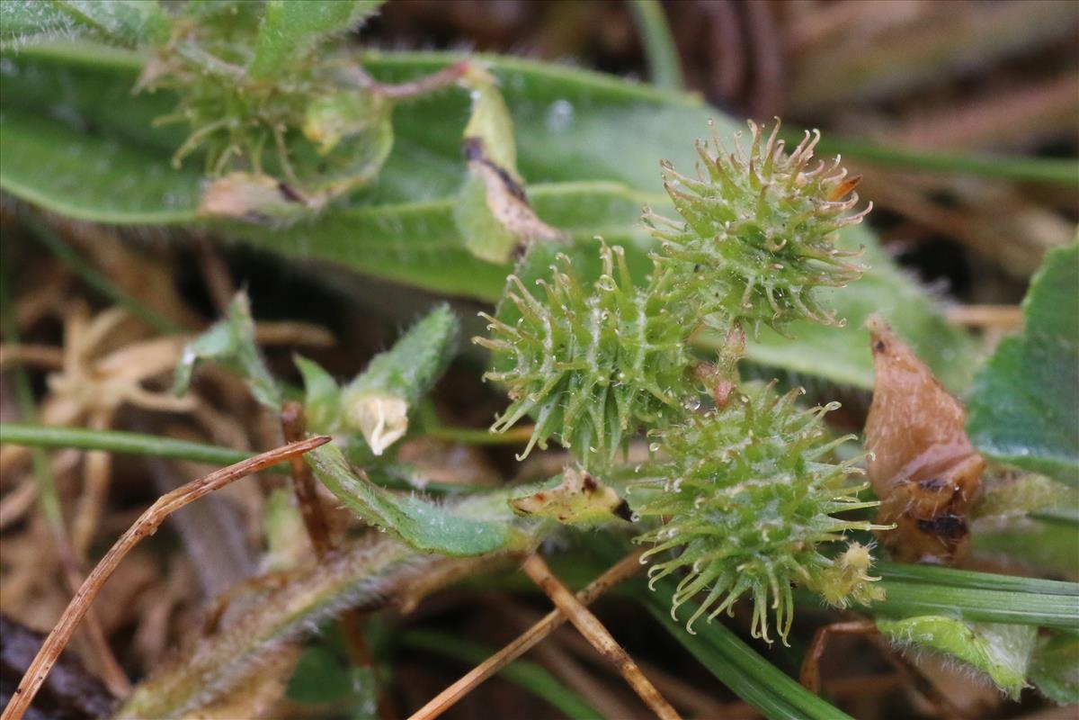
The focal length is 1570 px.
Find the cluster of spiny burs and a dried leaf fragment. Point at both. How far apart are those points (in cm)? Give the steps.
Cluster of spiny burs: pixel (691, 407), depth ~ 4.5 cm
Dried leaf fragment: pixel (917, 455), depth ~ 5.0 cm
Difference across the image ~ 0.8 cm
Depth difference = 5.0 - 4.5 = 0.5 cm
Total distance = sqrt(difference across the image**2 + depth difference**2) = sqrt(0.8**2 + 0.5**2) = 0.9 cm
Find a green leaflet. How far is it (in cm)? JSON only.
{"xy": [419, 514], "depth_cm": 4.8}
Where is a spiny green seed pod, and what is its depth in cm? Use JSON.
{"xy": [749, 508], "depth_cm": 4.3}
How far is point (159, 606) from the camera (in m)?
0.061
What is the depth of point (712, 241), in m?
0.045
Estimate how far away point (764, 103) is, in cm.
7.4
